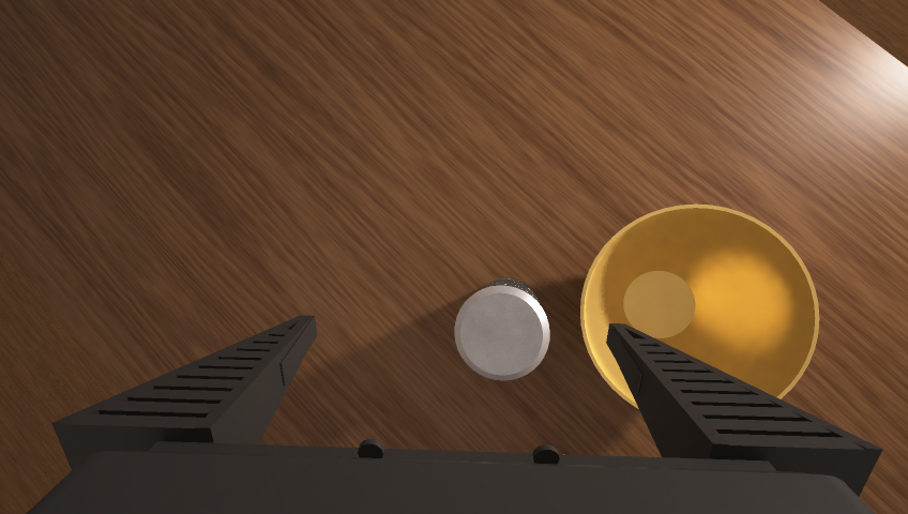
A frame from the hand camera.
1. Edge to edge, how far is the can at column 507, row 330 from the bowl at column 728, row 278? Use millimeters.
25
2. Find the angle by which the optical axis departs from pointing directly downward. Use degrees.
9
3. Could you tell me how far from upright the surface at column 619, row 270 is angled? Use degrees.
39
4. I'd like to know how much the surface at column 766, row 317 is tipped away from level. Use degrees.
59
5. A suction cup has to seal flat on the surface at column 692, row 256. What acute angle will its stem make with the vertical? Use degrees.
49
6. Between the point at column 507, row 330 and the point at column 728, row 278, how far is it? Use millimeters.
197
